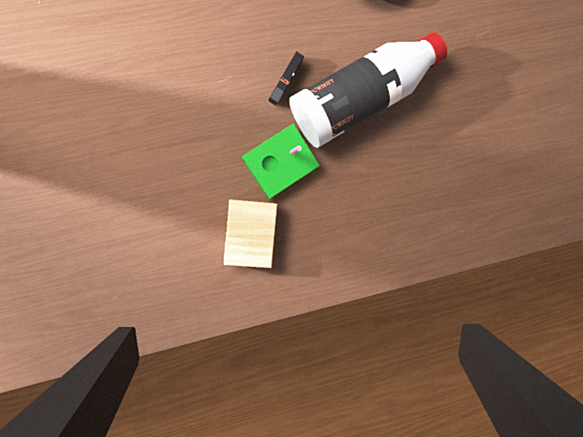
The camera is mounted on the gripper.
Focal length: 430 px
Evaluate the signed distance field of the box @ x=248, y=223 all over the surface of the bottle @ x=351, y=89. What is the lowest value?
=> 6.8 centimetres.
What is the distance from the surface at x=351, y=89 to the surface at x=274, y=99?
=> 7.6 centimetres.
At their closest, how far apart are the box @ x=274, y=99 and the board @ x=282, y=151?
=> 2.5 centimetres.
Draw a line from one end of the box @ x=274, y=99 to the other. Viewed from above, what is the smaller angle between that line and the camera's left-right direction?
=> 60°.
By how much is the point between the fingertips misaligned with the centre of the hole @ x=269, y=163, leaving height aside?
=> 8.0 centimetres.
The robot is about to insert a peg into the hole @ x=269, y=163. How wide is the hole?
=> 1.6 centimetres.
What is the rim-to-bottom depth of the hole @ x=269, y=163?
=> 0.8 centimetres.
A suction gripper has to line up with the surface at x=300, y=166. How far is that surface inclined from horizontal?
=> 0°.
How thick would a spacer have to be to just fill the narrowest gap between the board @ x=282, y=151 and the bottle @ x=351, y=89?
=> 0.6 centimetres.
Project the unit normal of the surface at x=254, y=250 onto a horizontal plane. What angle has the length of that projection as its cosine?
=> 90°.
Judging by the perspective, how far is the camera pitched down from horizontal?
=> 80°.
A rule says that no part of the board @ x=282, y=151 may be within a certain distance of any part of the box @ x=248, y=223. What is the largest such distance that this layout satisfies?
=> 0.4 centimetres.
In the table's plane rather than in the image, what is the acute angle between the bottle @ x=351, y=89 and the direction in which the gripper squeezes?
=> 30°.
